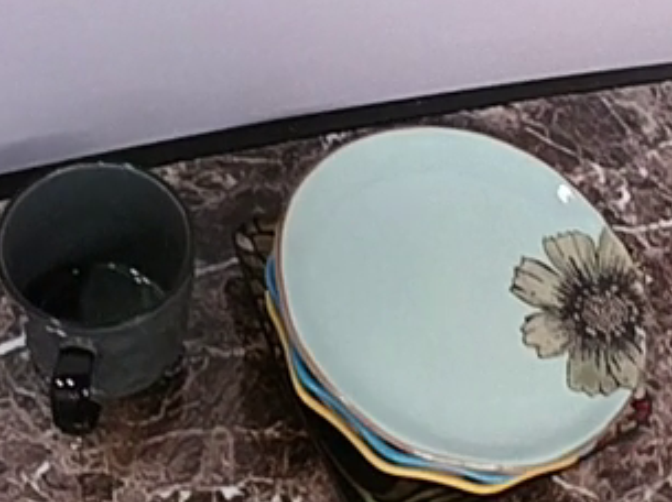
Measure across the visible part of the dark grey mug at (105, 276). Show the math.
True size ≈ 11.2 cm
Opposite edges: (64, 168), (147, 386)
Size in the image = √((147 − 64)² + (386 − 168)²) = 233 px
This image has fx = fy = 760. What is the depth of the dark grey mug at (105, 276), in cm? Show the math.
Distance = focal length × true size ÷ size in the image = 760 × 11.2 ÷ 233 = 36.5 cm
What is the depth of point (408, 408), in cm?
31.7
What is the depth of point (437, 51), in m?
0.513
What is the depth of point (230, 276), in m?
0.426
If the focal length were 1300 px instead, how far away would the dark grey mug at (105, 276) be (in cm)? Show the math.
Distance = focal length × true size ÷ size in the image = 1300 × 11.2 ÷ 233 = 62.5 cm
